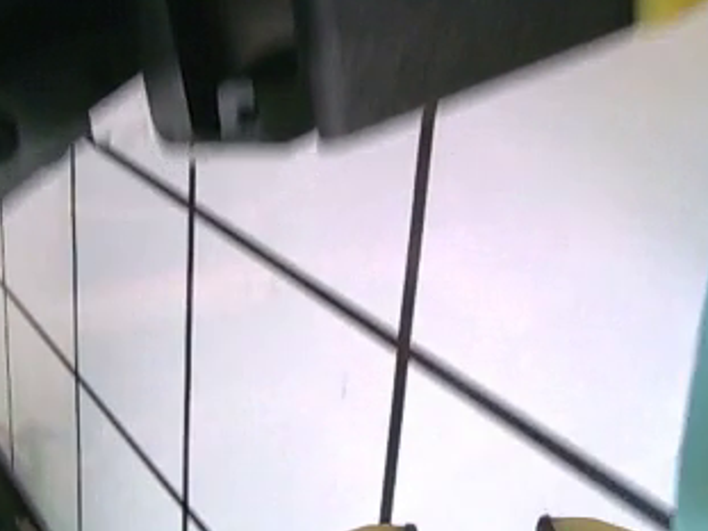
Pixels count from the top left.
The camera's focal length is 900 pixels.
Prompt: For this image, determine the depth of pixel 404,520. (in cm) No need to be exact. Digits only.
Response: 19

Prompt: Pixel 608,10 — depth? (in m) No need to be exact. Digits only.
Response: 0.08

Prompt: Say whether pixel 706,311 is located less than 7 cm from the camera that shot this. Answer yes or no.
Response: no

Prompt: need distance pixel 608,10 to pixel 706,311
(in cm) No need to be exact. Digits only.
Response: 6

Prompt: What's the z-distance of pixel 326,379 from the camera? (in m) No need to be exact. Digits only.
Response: 0.21

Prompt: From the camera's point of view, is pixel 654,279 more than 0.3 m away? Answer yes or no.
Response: no

